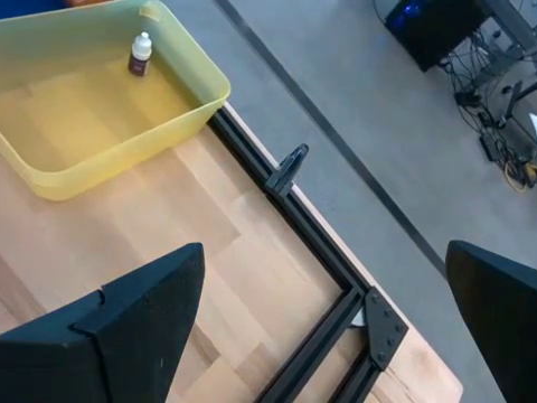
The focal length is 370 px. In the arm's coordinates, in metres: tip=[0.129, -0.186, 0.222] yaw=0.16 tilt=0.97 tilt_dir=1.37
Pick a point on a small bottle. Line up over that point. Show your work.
Small bottle: pixel (141, 49)
Going straight down, the gripper lands at: (178, 353)
Error right in the image ≈ -0.088 m
Error up in the image ≈ 0.260 m
Image right, in the arm's axes = (cos(yaw), sin(yaw)) = (cos(0.16), sin(0.16)) = (0.987, 0.159)
Image up, in the arm's axes = (-sin(yaw), cos(yaw)) = (-0.159, 0.987)
Move = error right * image right + error up * image up = -0.088 * (0.987, 0.159) + 0.260 * (-0.159, 0.987) = (-0.128, 0.243) m
New position = tip + move = (0.129, -0.186) + (-0.128, 0.243) = (0.001, 0.057) m
Length of the move = sqrt((-0.128)^2 + 0.243^2) = 0.275 m
Lined up already (within 0.02 m)? 0.275 >= 0.02, so no
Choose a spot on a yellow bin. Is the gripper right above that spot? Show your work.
Yellow bin: pixel (76, 119)
Going straight down, the gripper lands at: (178, 353)
Error right in the image ≈ -0.124 m
Error up in the image ≈ 0.186 m
Image right, in the arm's axes = (cos(yaw), sin(yaw)) = (cos(0.16), sin(0.16)) = (0.987, 0.159)
Image up, in the arm's axes = (-sin(yaw), cos(yaw)) = (-0.159, 0.987)
Move = error right * image right + error up * image up = -0.124 * (0.987, 0.159) + 0.186 * (-0.159, 0.987) = (-0.152, 0.164) m
New position = tip + move = (0.129, -0.186) + (-0.152, 0.164) = (-0.023, -0.022) m
Length of the move = sqrt((-0.152)^2 + 0.164^2) = 0.224 m
Lined up (within 0.02 m)? 0.224 >= 0.02, so no
